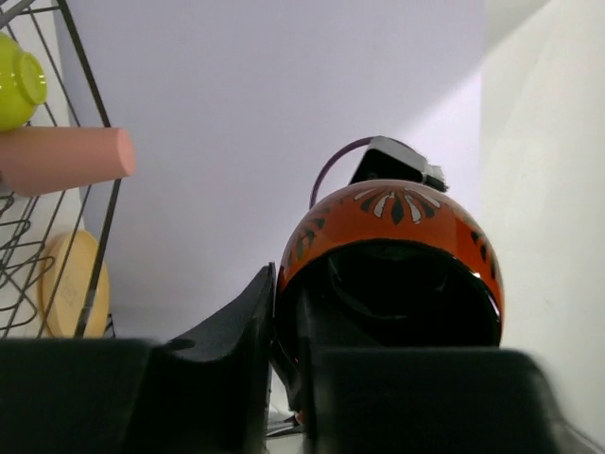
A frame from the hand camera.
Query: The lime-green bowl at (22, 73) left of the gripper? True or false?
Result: True.
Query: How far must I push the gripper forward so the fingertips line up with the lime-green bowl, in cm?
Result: The lime-green bowl is 27.4 centimeters ahead.
